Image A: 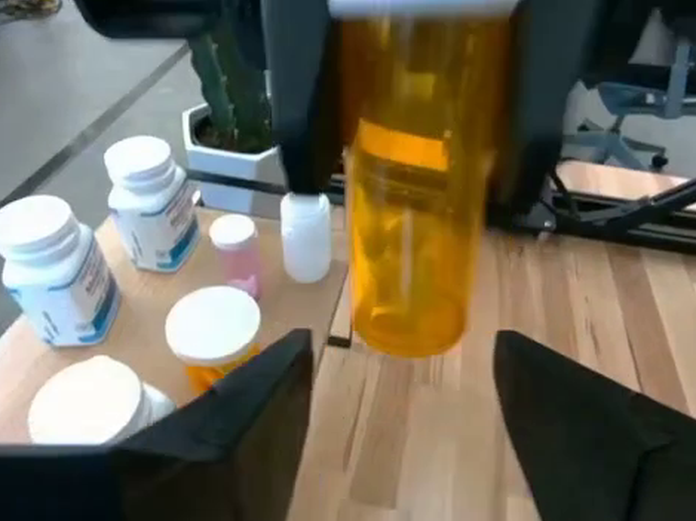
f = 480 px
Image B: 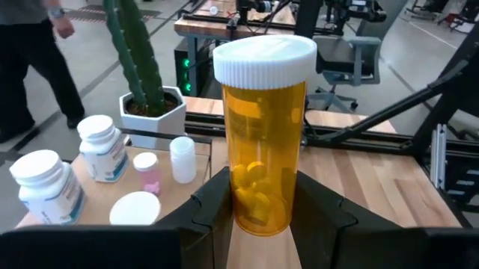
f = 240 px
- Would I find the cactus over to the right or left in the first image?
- left
